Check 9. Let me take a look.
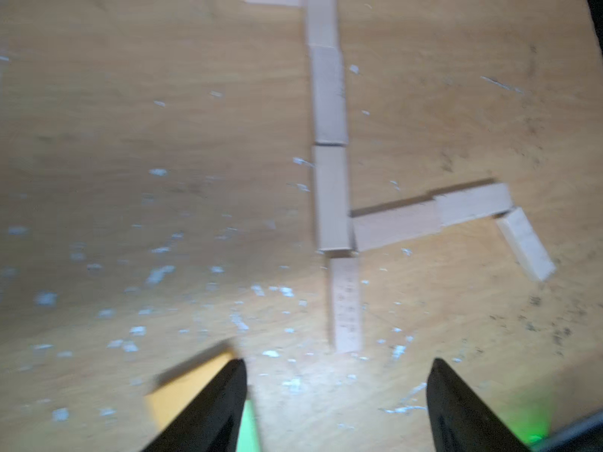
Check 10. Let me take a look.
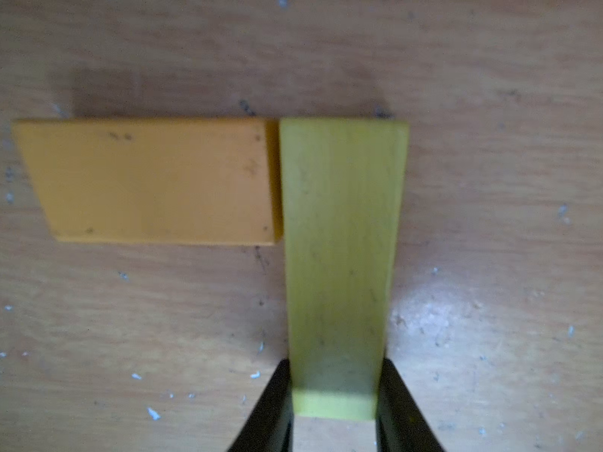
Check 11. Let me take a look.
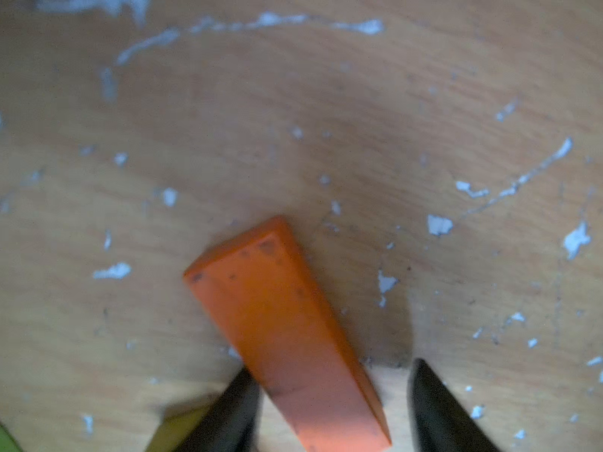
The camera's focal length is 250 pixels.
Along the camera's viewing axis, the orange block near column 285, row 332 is 7.4 cm out.
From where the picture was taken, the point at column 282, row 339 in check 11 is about 7.5 cm away.
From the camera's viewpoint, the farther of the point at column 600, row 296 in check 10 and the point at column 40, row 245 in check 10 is the point at column 40, row 245 in check 10.
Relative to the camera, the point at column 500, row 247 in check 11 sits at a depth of 7.8 cm.
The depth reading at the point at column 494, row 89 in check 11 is 6.4 cm.
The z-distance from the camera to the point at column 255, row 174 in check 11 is 7.4 cm.
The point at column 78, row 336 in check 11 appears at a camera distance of 9.4 cm.
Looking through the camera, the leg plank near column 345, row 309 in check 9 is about 21.4 cm away.
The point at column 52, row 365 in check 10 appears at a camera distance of 11.1 cm.
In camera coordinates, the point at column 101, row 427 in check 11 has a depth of 10.8 cm.
